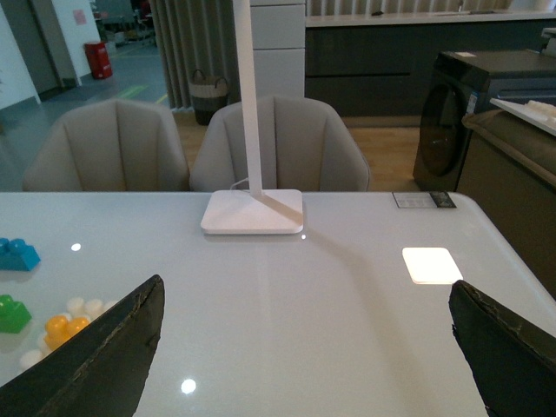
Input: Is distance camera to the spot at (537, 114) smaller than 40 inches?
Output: no
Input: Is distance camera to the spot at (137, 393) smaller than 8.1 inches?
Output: yes
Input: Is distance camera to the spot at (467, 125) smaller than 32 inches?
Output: no
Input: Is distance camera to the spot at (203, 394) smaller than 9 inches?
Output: no
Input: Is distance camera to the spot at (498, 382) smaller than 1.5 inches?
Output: no
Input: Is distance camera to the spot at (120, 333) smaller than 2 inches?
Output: no
